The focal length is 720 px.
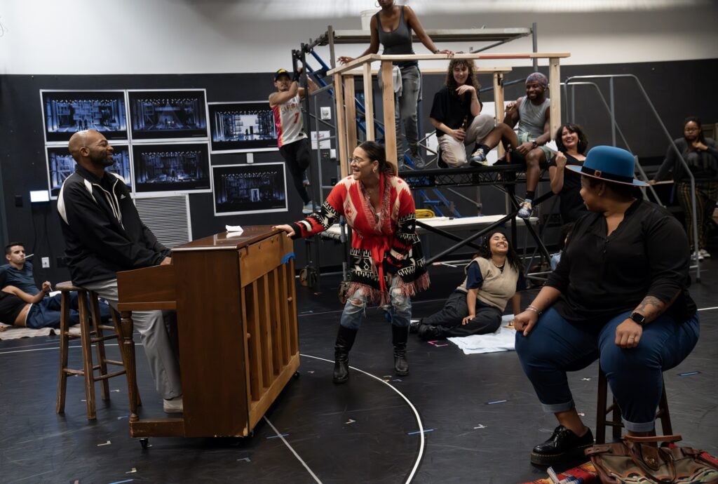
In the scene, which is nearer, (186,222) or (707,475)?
(707,475)

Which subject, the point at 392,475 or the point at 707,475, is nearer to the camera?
the point at 707,475

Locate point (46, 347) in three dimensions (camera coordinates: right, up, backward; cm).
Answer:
(-292, -99, -669)

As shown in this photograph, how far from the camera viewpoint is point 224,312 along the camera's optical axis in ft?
12.1

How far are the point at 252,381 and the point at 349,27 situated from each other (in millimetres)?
7981

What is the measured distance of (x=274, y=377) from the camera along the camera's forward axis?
4.56 meters

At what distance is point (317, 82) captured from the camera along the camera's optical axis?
9359 millimetres

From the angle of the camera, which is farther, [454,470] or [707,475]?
[454,470]

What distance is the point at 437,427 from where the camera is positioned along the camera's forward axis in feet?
13.0

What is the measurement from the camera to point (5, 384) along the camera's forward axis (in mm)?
5359

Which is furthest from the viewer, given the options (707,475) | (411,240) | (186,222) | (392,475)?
(186,222)

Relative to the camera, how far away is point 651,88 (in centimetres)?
1195

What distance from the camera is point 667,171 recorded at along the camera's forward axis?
32.1 feet

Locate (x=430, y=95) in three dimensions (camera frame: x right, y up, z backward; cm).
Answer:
(109, 225, -1099)

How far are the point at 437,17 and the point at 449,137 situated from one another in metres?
4.80

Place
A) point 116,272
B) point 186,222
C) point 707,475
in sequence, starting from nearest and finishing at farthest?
point 707,475
point 116,272
point 186,222

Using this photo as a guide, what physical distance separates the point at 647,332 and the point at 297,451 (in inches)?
71.7

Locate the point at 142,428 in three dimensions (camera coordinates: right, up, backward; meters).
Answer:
(-1.14, -0.98, -3.77)

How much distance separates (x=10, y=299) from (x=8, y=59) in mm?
3846

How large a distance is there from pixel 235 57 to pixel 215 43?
1.09 feet

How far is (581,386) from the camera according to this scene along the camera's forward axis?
15.1 feet

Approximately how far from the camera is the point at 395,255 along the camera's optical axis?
492 centimetres

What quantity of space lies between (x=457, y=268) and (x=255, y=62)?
14.0 ft
